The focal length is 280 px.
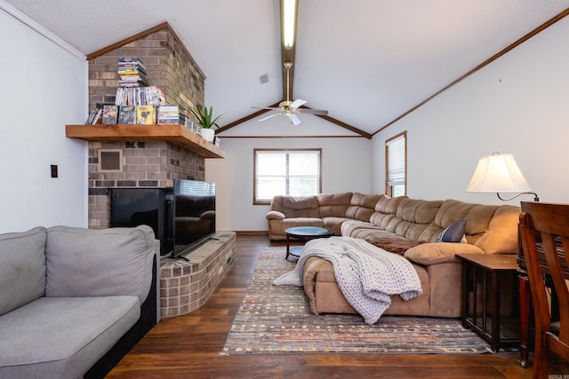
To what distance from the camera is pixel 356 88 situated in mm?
4629

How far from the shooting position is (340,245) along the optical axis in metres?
2.83

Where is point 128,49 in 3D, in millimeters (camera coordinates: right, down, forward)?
(-1504, -1354, 2699)

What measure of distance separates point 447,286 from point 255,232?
485 cm

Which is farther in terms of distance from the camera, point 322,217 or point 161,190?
point 322,217

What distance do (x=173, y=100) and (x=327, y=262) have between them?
2.18 meters

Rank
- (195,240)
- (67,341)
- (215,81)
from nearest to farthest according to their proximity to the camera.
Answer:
(67,341), (195,240), (215,81)

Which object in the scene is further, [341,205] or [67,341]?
[341,205]

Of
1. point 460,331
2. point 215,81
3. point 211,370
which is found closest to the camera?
point 211,370

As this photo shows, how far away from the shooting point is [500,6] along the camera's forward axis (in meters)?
2.24

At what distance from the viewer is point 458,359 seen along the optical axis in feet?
5.76

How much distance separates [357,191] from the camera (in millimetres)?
6848

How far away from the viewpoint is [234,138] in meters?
6.70

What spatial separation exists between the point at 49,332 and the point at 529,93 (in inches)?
146

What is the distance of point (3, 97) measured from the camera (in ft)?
6.11

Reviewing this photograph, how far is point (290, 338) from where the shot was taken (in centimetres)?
197

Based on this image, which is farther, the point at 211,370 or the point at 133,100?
the point at 133,100

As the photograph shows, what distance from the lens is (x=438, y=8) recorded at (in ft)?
8.08

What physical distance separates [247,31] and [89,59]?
167 centimetres

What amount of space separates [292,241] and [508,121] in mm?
3901

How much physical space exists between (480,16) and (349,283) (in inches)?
99.2

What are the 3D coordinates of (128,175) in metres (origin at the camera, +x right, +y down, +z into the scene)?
(-1.49, -0.14, 2.67)

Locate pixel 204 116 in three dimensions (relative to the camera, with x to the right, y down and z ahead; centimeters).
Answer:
(-95, -87, 334)
